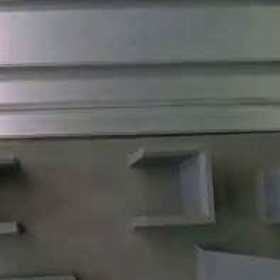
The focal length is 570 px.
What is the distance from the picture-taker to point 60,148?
306 mm

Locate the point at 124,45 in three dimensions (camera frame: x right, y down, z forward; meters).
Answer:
(-0.010, -0.052, 0.326)

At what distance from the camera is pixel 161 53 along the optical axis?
32.9cm

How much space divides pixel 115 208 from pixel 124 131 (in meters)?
0.044

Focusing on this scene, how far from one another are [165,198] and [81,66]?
0.087 m

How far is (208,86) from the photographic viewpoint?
0.332m

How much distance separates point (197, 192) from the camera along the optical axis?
0.282 m

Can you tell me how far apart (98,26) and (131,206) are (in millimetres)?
103

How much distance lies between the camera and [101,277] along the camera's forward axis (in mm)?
299

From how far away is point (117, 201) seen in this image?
0.306m

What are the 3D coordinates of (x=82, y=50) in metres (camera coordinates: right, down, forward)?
(-0.032, -0.050, 0.322)

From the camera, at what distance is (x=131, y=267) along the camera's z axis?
0.302 m

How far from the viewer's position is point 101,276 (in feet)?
0.980

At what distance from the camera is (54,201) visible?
11.84 inches

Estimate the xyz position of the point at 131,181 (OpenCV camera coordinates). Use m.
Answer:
(-0.005, 0.023, 0.309)
